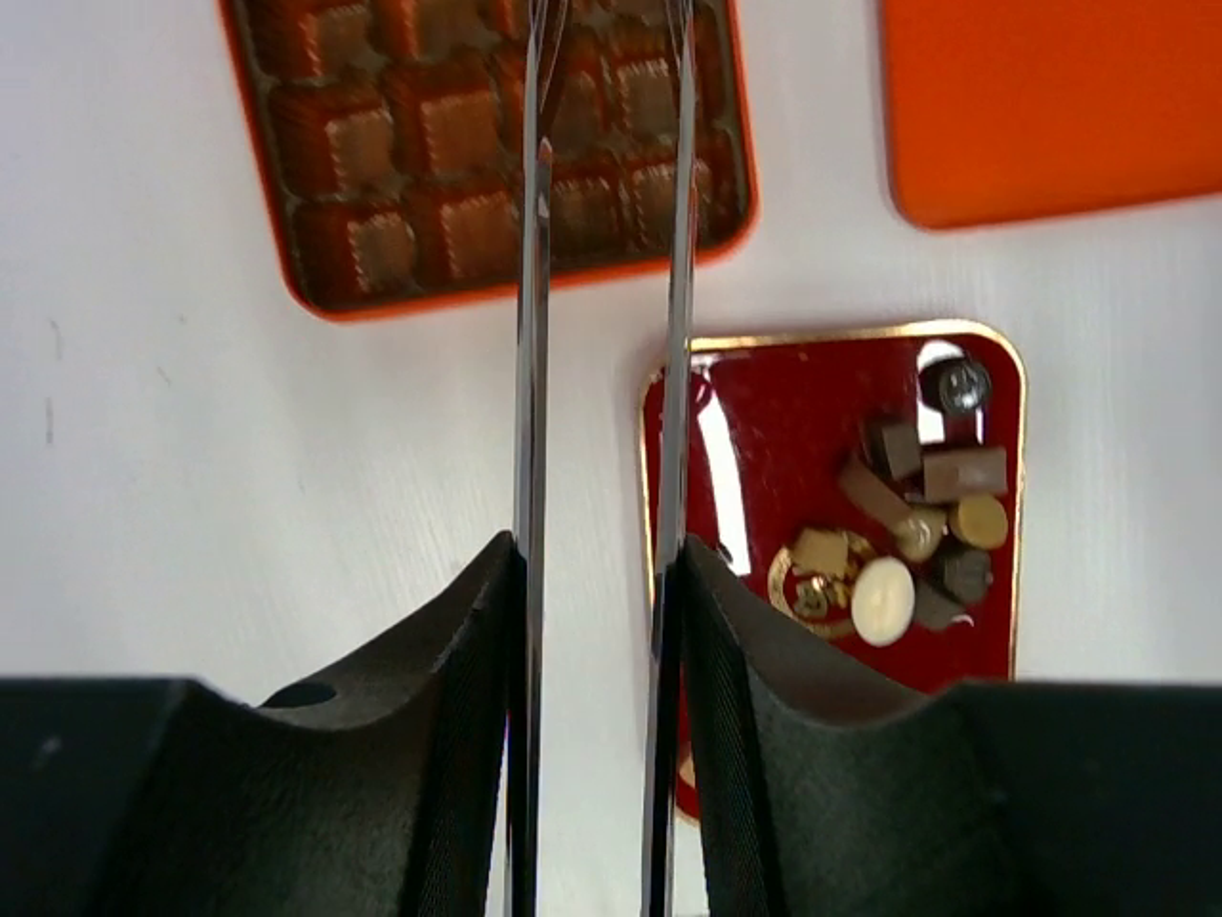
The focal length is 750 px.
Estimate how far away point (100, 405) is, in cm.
35.8
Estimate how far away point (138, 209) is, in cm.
33.8
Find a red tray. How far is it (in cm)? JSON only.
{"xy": [783, 405], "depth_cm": 34.0}
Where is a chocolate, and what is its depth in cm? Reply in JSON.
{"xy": [957, 472], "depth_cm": 32.7}
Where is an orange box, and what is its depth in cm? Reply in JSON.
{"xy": [1028, 106], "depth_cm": 31.0}
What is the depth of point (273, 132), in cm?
27.8
